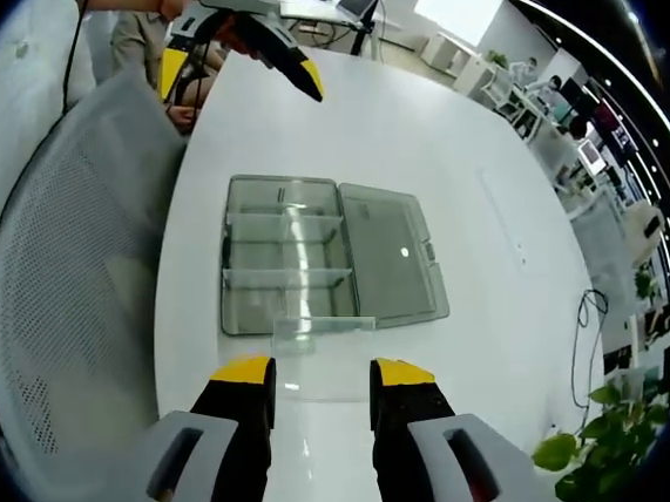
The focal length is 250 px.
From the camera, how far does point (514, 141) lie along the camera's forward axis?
2.422ft

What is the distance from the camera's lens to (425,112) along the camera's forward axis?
0.536m

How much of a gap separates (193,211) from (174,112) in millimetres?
588

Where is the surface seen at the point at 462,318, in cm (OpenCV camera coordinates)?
(17.3, 9.1, 29.5)

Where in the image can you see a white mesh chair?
(66, 279)

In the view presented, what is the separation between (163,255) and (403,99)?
620mm

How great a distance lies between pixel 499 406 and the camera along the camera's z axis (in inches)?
9.83

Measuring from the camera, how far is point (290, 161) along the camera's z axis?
0.327 metres

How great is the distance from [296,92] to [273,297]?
0.404 meters

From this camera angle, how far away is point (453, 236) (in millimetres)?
355

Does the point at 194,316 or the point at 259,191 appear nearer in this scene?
the point at 194,316

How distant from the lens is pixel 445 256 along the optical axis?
0.332 m

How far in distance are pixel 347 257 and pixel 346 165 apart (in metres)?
0.174

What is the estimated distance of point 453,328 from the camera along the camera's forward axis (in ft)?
0.933

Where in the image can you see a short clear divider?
[323,333]

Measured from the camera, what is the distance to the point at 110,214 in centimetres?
17.8

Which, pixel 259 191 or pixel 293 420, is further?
pixel 259 191

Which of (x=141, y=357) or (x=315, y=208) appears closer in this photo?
(x=141, y=357)

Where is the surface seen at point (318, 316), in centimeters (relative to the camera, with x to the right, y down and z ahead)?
(-1.6, 6.6, 24.4)
